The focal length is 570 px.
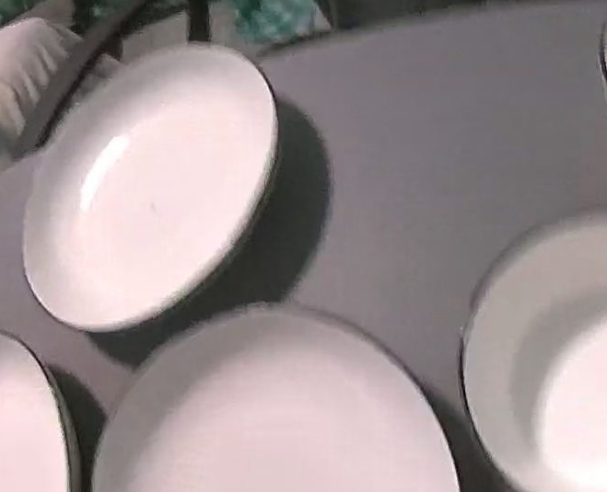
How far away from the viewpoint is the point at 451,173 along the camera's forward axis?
26.1cm

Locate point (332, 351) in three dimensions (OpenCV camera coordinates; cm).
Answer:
(1.2, 4.2, 22.4)

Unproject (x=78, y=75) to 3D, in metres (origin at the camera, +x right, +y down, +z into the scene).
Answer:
(-0.227, -0.175, 0.520)

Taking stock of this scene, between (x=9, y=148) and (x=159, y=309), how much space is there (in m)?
0.845

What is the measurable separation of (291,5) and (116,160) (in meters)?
1.127

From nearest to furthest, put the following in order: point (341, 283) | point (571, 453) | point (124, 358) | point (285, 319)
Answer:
point (571, 453), point (285, 319), point (341, 283), point (124, 358)

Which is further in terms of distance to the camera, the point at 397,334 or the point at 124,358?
the point at 124,358

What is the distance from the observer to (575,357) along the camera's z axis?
203mm

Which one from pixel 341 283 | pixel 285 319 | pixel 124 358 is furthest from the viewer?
pixel 124 358

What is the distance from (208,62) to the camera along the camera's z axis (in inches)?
11.51

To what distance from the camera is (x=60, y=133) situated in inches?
12.87

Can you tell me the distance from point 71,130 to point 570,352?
0.301 meters

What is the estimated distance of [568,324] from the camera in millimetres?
204

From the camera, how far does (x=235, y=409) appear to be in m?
0.242

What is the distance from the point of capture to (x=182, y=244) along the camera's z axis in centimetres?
28.0

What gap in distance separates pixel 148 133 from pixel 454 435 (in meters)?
0.232

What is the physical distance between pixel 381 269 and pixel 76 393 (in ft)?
0.594

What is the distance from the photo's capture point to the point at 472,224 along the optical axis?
0.248 metres

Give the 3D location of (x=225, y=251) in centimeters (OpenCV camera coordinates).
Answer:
(-3.5, 0.2, 25.6)

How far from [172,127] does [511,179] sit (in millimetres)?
183

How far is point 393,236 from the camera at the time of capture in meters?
0.259

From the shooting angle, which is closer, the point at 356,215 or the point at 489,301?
the point at 489,301

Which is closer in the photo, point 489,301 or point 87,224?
point 489,301
